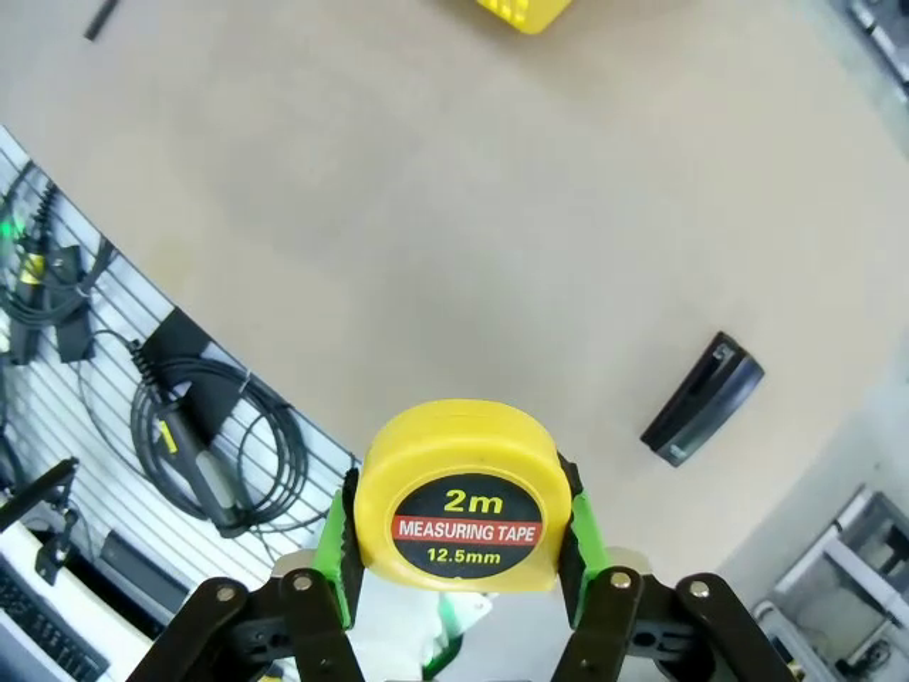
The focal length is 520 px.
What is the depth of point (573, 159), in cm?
37.8
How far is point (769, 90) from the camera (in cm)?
35.9
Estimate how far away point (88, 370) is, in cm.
56.1
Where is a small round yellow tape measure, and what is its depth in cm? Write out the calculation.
Position in the image: (462, 503)
Edges: (355, 495), (570, 495)
Span in the image = 570 - 355 = 215 px
True span ≈ 5.1 cm
Distance = focal length * true span / span in the image = 520 * 5.1 / 215 = 12.3 cm
